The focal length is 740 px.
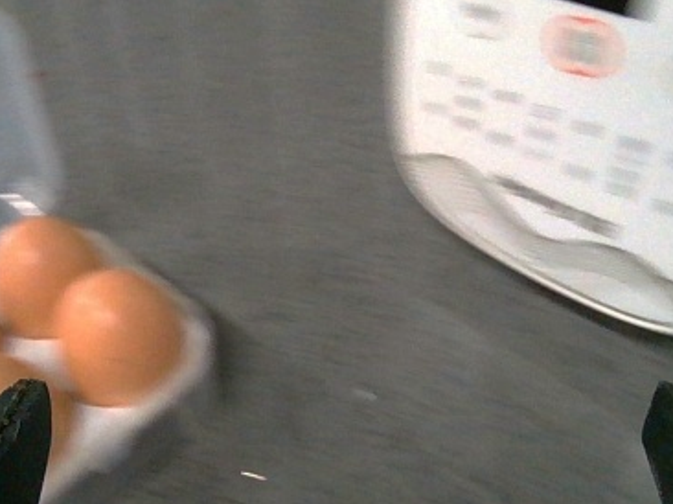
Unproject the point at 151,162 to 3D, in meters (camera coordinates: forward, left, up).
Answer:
(0.383, 0.099, 0.048)

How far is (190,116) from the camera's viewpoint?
418mm

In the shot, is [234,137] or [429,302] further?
[234,137]

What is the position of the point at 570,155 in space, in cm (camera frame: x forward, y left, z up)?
(23.4, -7.3, 3.0)

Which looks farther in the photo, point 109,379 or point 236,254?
point 236,254

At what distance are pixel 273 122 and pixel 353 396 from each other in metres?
0.194

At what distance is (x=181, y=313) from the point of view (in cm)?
24.3

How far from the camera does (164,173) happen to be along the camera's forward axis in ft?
1.230

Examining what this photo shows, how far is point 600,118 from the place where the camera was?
8.68 inches

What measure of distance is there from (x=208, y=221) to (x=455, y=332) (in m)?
0.129

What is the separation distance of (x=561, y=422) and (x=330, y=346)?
8.6 cm

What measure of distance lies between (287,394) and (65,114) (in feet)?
0.853

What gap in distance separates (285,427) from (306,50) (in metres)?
0.291

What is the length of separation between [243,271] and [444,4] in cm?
13.9

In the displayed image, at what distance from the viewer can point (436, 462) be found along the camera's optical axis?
0.791 ft

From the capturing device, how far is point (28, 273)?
0.801 ft

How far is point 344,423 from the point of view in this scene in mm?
254

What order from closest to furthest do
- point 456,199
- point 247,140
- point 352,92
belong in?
1. point 456,199
2. point 247,140
3. point 352,92

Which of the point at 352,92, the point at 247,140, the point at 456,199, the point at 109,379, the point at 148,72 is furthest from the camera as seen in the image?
the point at 148,72

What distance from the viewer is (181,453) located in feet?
0.811

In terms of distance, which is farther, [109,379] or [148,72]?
[148,72]

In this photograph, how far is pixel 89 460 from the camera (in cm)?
21.5

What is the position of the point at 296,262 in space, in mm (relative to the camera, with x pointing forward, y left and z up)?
(317, 18, -4)
